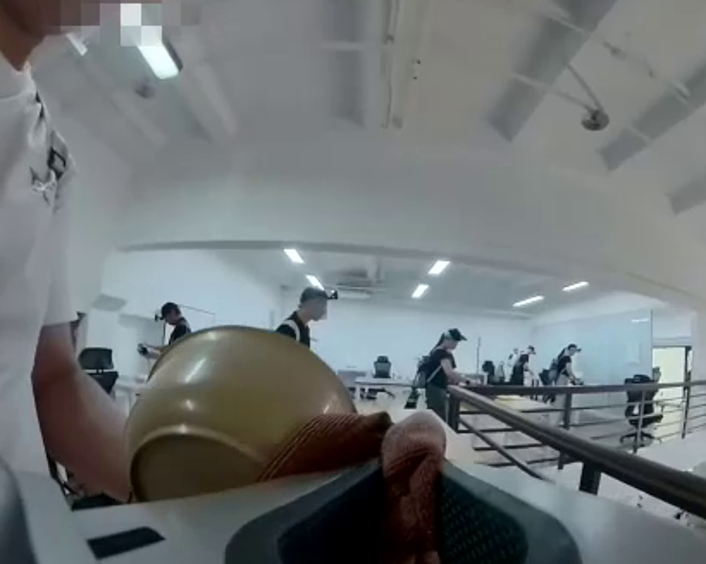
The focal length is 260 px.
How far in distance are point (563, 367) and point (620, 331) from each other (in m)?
1.896

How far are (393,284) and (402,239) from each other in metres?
3.803

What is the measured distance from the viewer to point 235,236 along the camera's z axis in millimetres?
2330

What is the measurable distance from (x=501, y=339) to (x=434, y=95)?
5157mm

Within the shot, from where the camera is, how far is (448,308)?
5687 millimetres

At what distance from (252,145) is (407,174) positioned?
1551 millimetres

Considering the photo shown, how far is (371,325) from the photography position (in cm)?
587.1

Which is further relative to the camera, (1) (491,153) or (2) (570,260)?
(1) (491,153)

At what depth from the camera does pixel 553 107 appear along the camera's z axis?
1857 millimetres

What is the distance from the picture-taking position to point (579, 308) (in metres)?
4.563

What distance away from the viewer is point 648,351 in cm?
278.6

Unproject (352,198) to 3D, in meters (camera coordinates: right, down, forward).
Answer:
(-0.019, -0.739, 2.330)

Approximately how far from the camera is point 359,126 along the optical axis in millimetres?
2500

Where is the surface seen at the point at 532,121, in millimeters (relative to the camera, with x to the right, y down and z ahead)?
(1657, -1691, 2054)

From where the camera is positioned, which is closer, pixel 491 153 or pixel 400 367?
pixel 491 153

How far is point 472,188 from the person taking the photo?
7.524 ft

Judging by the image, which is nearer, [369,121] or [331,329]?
[369,121]
